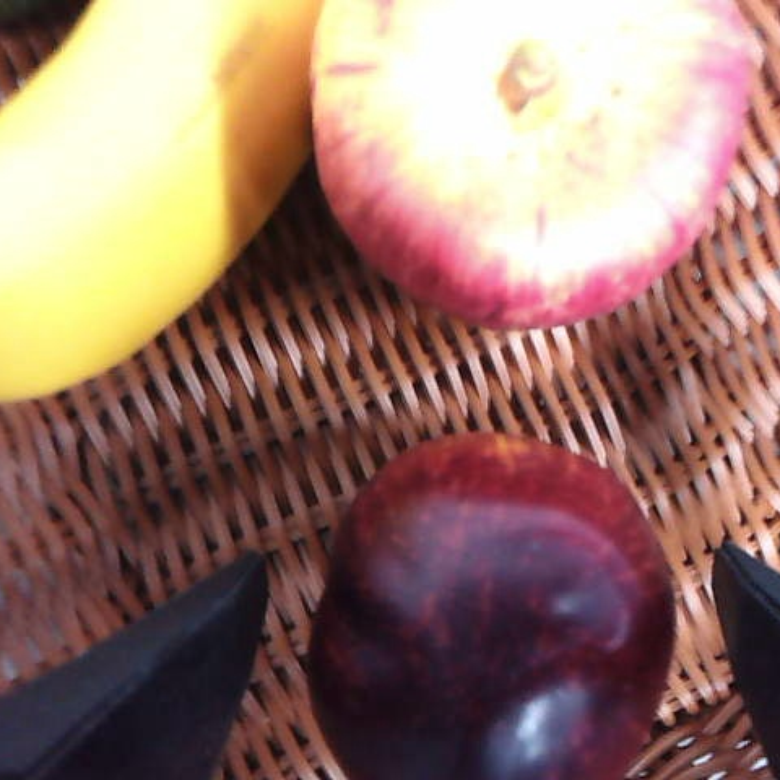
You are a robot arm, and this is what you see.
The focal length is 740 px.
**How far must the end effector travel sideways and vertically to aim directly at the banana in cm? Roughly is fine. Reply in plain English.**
6 centimetres to the left and 6 centimetres up in the gripper's frame.

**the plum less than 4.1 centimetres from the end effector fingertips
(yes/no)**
yes

